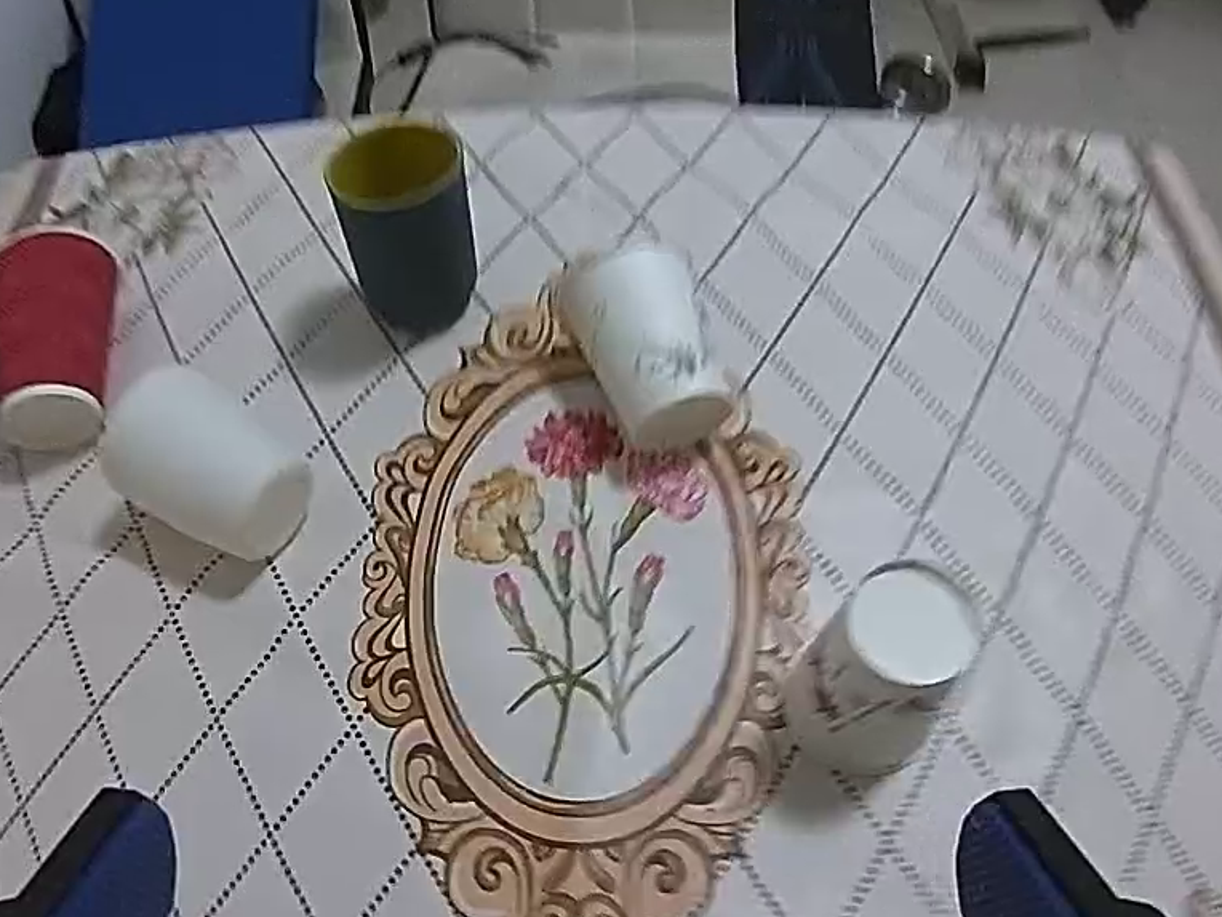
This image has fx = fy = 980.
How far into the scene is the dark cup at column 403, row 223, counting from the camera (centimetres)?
Around 49.9 cm
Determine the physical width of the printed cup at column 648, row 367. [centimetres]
Around 6.1 cm
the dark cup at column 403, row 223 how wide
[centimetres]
Around 7.1 cm
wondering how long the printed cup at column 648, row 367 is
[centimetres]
Around 11.0 cm
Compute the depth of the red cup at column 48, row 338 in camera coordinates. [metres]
Around 0.509 m
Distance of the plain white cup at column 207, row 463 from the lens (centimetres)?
Around 45.6 cm
